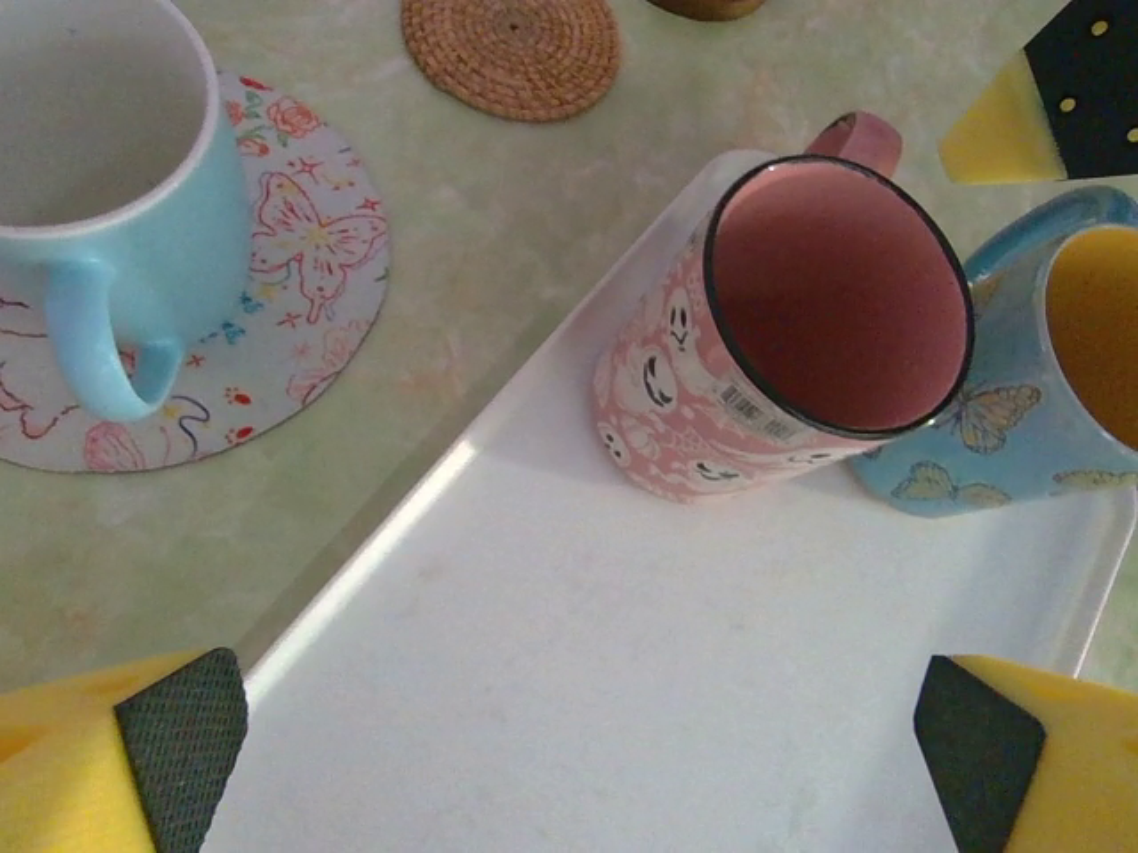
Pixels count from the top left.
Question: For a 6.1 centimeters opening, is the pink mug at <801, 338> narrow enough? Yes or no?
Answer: No

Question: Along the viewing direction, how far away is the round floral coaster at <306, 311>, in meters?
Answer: The depth is 0.276 meters.

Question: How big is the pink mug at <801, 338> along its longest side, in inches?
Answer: I make the pink mug at <801, 338> about 5.2 inches.

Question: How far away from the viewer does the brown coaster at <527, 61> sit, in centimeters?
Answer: Somewhere near 33.2 centimeters.

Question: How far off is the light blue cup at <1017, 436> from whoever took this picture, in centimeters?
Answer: Looks like 23.1 centimeters.

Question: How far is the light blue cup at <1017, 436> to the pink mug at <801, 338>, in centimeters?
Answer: Around 8.1 centimeters, point to point.

